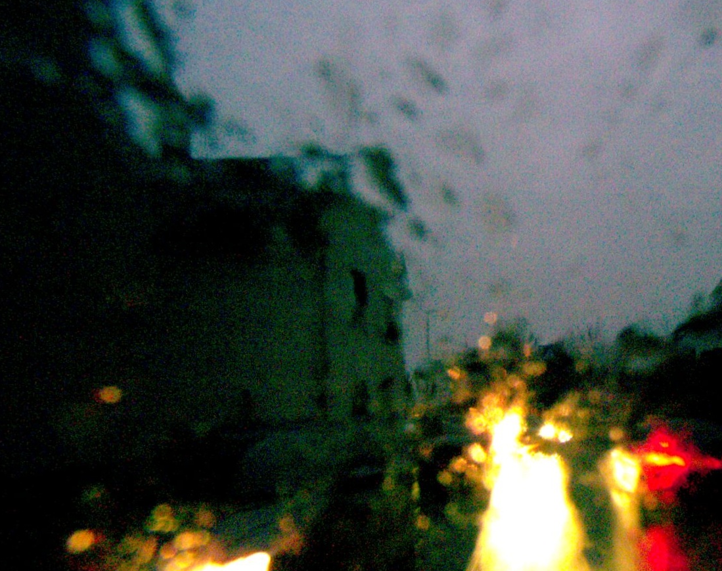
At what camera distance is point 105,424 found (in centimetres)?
874

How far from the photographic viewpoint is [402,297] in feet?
71.1

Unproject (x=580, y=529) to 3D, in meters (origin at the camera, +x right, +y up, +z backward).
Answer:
(3.01, -3.41, -7.79)

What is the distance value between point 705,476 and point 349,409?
927 centimetres

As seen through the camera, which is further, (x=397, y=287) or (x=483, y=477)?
(x=397, y=287)

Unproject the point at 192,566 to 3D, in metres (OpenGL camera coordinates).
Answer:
(-0.82, -1.38, -3.13)

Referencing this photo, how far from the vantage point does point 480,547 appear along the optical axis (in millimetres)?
7103

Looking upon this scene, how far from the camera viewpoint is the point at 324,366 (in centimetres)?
1378

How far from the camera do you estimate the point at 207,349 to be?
14.8m

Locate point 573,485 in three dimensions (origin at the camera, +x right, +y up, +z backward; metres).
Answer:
(4.74, -4.49, -12.85)

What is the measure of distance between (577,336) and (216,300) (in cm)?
3682

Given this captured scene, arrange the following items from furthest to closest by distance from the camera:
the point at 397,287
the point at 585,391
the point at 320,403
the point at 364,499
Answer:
the point at 585,391 → the point at 397,287 → the point at 320,403 → the point at 364,499

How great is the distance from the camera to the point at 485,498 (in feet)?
38.0

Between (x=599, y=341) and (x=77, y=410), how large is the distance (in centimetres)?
4097

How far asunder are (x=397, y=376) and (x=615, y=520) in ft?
39.5

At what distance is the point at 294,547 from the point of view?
3.36 meters

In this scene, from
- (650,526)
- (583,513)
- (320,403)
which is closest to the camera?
(650,526)

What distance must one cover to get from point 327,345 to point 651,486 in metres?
8.23

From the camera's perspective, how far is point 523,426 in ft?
74.7

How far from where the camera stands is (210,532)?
12.2 ft

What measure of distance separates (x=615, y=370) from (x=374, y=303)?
105ft

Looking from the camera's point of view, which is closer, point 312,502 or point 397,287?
point 312,502
